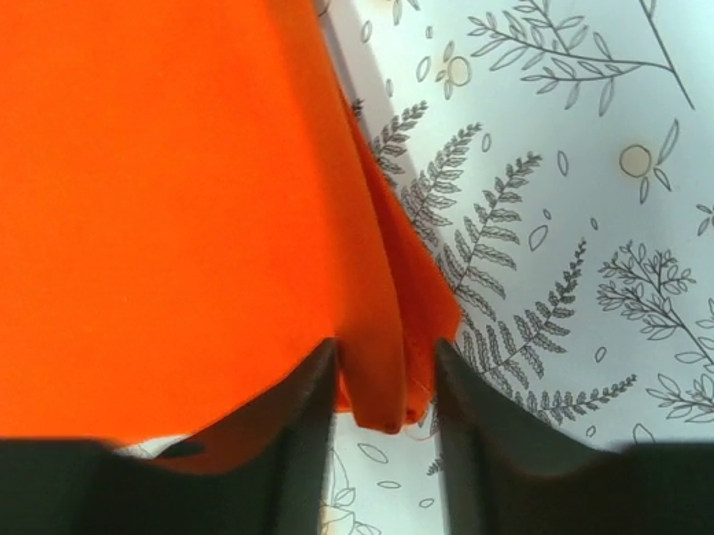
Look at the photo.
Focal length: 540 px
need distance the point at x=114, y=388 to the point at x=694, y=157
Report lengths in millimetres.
roughly 213 millimetres
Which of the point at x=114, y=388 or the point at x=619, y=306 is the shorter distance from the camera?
That would be the point at x=619, y=306.
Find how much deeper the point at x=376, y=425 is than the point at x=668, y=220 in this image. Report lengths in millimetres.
Roughly 31 millimetres.
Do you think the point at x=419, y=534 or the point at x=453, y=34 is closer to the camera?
The point at x=453, y=34, I think.
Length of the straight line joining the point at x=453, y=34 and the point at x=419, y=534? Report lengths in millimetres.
Around 171 millimetres, point to point.
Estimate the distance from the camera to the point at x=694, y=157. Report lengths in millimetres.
Approximately 137 millimetres.
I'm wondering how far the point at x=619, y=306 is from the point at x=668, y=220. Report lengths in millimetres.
approx 28 millimetres
